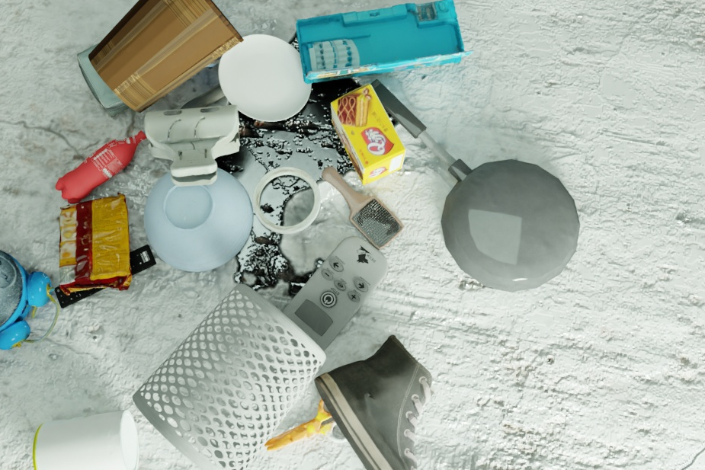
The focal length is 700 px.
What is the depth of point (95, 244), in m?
0.92
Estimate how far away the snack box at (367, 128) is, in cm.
93.3
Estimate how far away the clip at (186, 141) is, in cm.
91.7
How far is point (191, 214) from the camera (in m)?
0.89
